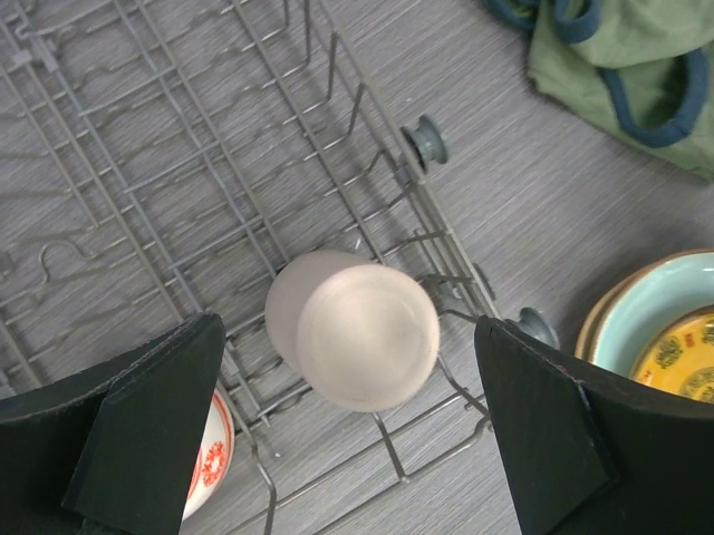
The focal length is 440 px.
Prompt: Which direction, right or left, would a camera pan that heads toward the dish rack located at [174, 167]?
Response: Left

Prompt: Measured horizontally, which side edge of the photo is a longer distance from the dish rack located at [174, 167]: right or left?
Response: Right

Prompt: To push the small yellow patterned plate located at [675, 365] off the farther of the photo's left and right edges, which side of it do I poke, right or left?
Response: Right

